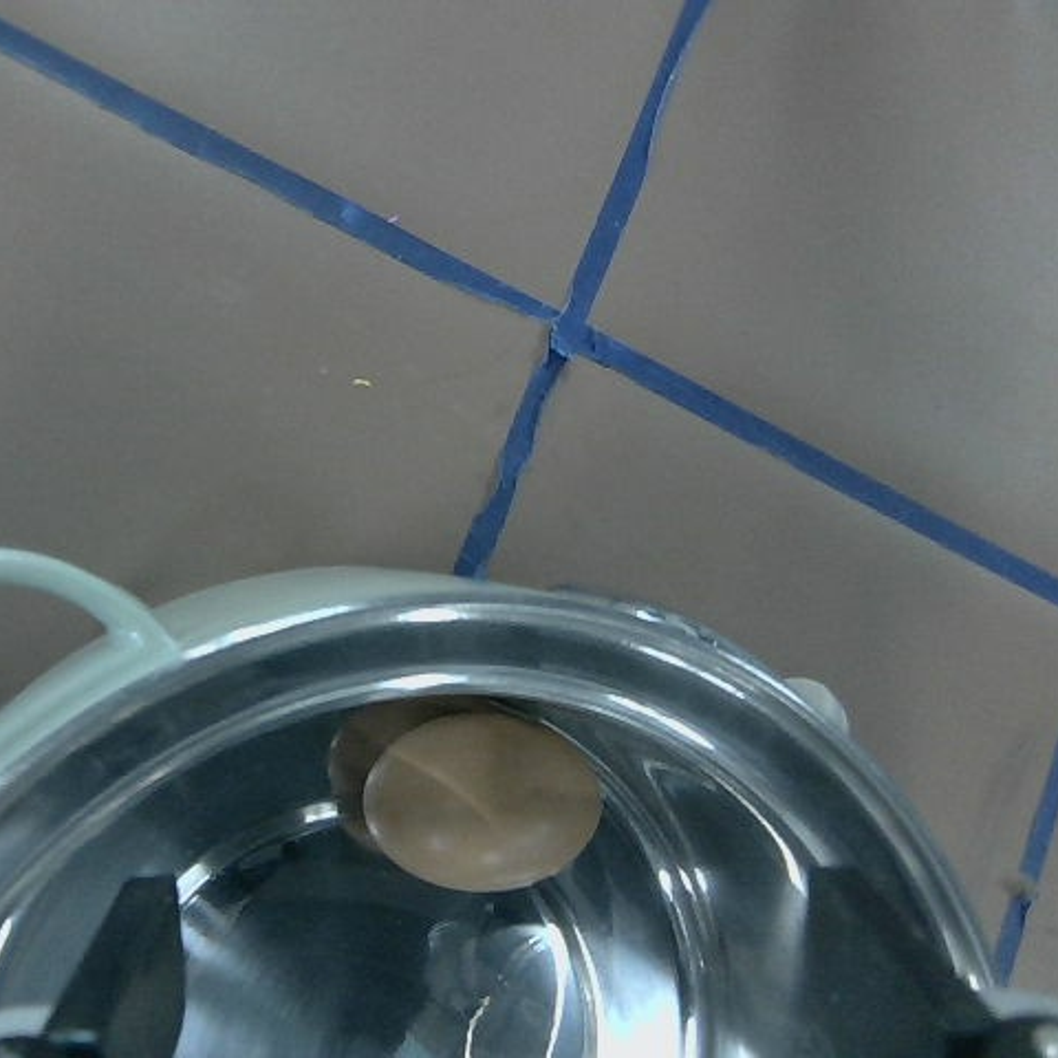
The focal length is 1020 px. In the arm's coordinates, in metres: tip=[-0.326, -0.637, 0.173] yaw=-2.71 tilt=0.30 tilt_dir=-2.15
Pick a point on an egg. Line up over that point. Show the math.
Egg: at (481, 803)
Where the gripper would land: (359, 785)
Offset right in the image: about 0.029 m
Offset up in the image: about -0.004 m
Image right, in the arm's axes = (cos(yaw), sin(yaw)) = (cos(-2.71), sin(-2.71)) = (-0.908, -0.418)
Image up, in the arm's axes = (-sin(yaw), cos(yaw)) = (0.418, -0.908)
Move = offset right * image right + offset up * image up = 0.029 * (-0.908, -0.418) + (-0.004) * (0.418, -0.908) = (-0.028, -0.008) m
Target = tip + move = (-0.326, -0.637) + (-0.028, -0.008) = (-0.354, -0.645) m
Length of the move = sqrt((-0.028)^2 + (-0.008)^2) = 0.029 m
Lined up already (within 0.02 m)? 0.029 >= 0.02, so no
